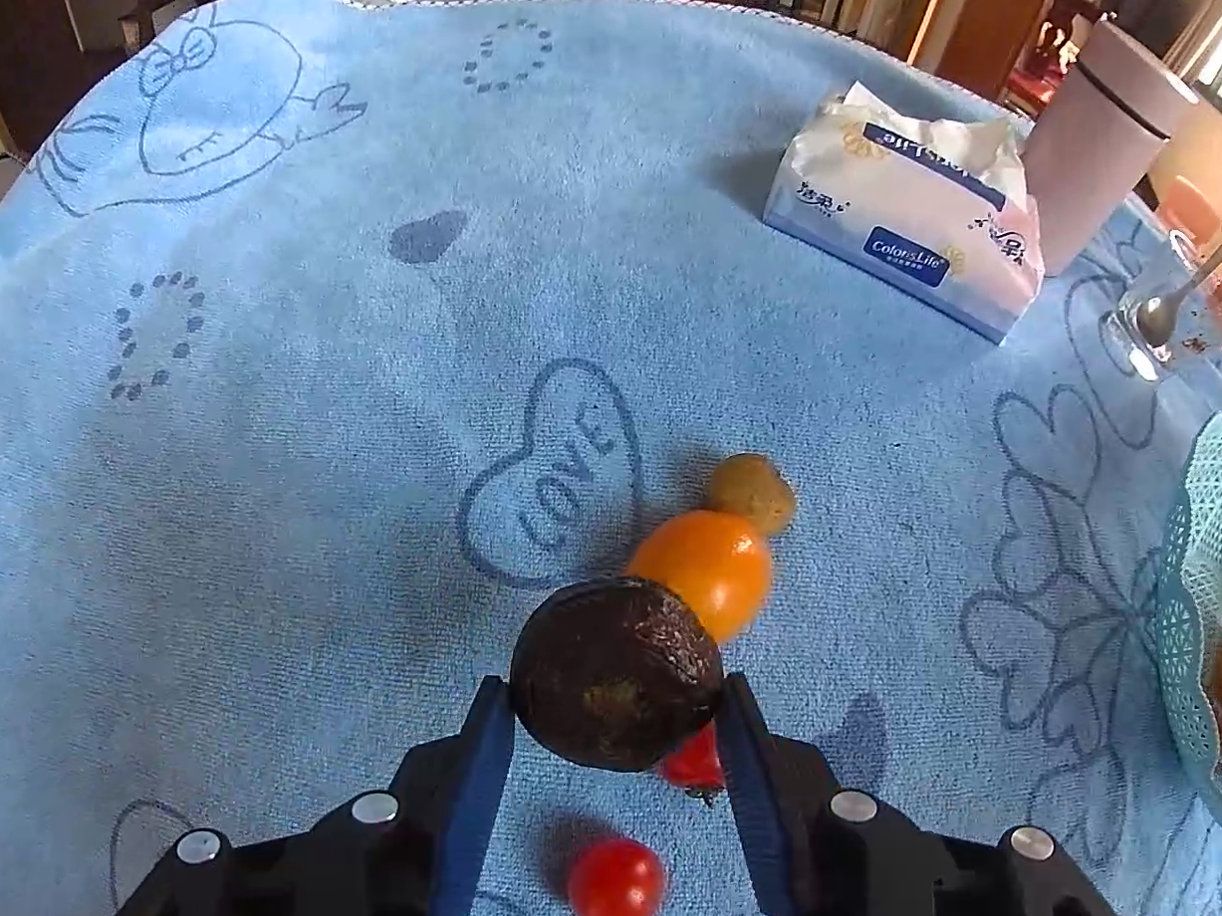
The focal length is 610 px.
- Towing the dark brown round fruit seen at (616, 670) and the orange fruit seen at (710, 558) away from the lens together, is the orange fruit seen at (710, 558) the trailing one?
Options: no | yes
- no
- If an editor dragged the two together until they overlapped, respecting occlusion by depth, which of the orange fruit seen at (710, 558) or the dark brown round fruit seen at (616, 670) would stay fully visible?
Options: the orange fruit | the dark brown round fruit
- the dark brown round fruit
